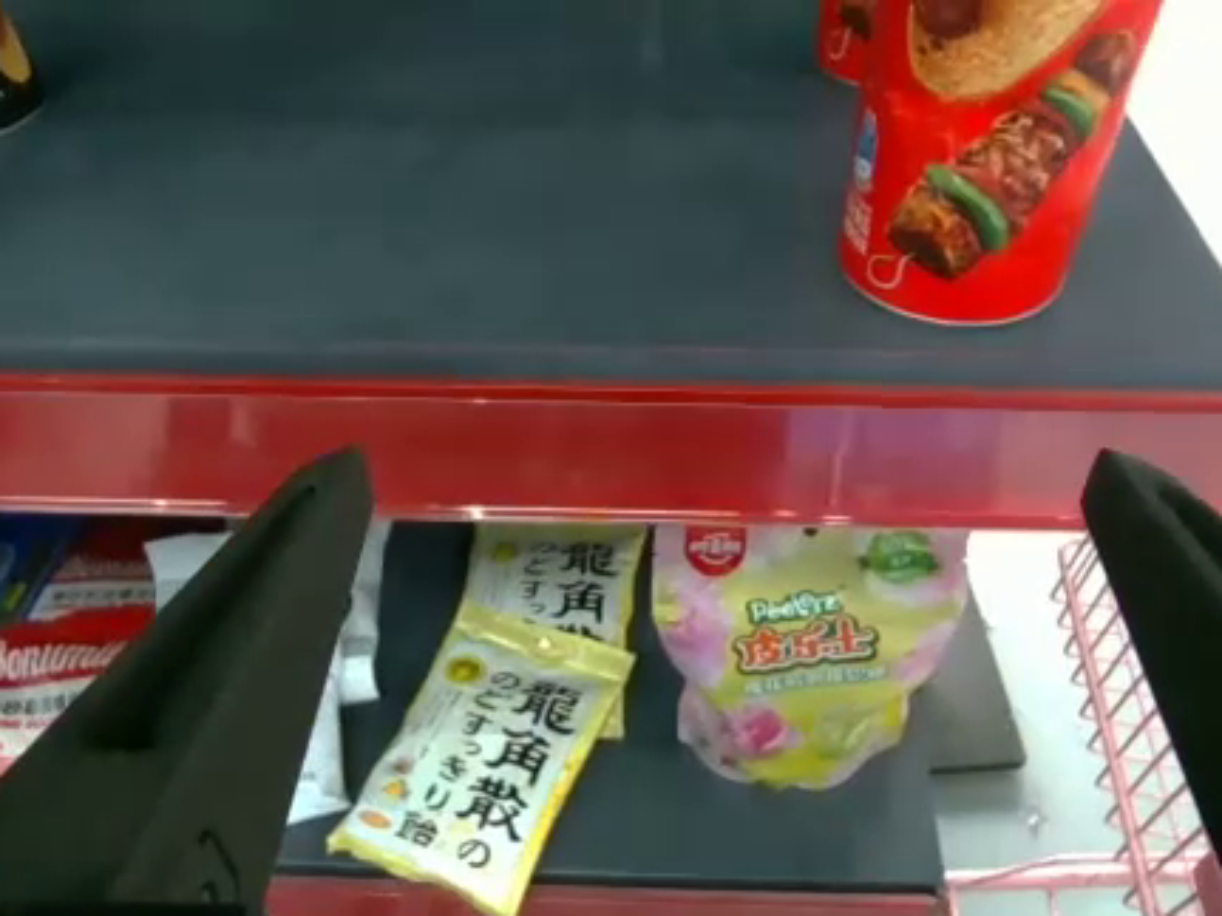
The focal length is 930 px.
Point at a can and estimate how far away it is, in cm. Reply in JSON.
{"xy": [999, 75], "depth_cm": 20.4}
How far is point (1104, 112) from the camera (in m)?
0.212
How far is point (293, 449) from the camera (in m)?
0.255
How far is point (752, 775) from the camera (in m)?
0.585
